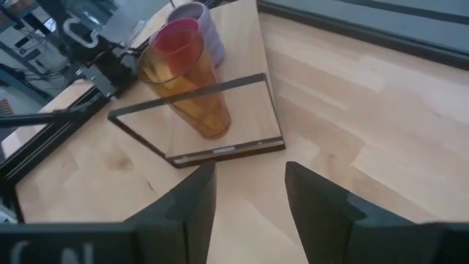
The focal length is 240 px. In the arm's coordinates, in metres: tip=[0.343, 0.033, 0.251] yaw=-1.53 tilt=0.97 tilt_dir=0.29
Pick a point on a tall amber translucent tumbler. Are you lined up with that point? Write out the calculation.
Tall amber translucent tumbler: at (204, 113)
Going straight down, the gripper lands at: (307, 246)
Gap right in the picture ≈ -0.104 m
Gap up in the picture ≈ 0.157 m
Picture right, in the arm's axes = (cos(yaw), sin(yaw)) = (cos(-1.53), sin(-1.53)) = (0.041, -0.999)
Picture up, in the arm's axes = (-sin(yaw), cos(yaw)) = (0.999, 0.041)
Move = gap right * picture right + gap up * picture up = -0.104 * (0.041, -0.999) + 0.157 * (0.999, 0.041) = (0.153, 0.110) m
Target = tip + move = (0.343, 0.033) + (0.153, 0.110) = (0.496, 0.143) m
Length of the move = sqrt(0.153^2 + 0.110^2) = 0.188 m
Lined up (within 0.02 m)? 0.188 >= 0.02, so no
